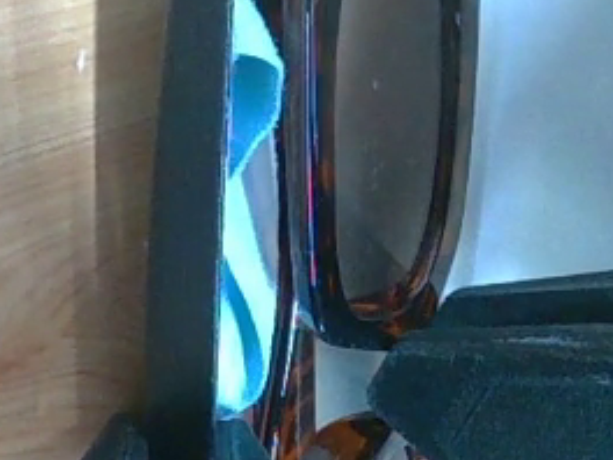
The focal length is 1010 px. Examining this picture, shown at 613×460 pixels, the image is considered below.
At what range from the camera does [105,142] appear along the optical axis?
130 millimetres

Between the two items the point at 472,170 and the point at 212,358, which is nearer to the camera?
the point at 212,358

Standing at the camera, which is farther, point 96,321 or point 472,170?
point 472,170

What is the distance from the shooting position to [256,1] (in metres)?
0.12

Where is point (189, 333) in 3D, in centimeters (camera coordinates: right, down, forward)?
(-1.4, 1.3, 12.1)

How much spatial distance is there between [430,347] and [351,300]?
0.055ft

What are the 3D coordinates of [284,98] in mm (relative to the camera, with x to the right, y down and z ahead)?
(-3, -17, 131)

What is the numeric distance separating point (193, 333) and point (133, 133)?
0.03 meters

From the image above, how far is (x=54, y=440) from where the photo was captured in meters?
0.14

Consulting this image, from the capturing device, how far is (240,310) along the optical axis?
12.8 centimetres

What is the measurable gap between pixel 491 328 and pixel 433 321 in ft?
0.04

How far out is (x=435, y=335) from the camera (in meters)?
0.14

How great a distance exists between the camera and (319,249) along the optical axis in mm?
140

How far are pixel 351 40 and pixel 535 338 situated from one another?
0.04 meters

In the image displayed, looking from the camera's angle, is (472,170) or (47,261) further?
(472,170)

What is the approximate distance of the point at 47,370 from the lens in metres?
0.13

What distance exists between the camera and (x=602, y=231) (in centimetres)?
16.0

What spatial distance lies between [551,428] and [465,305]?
2.8cm

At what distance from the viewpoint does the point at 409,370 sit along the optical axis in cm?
13.3

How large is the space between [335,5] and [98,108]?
0.108 feet

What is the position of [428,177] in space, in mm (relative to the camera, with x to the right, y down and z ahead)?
(17, -7, 148)
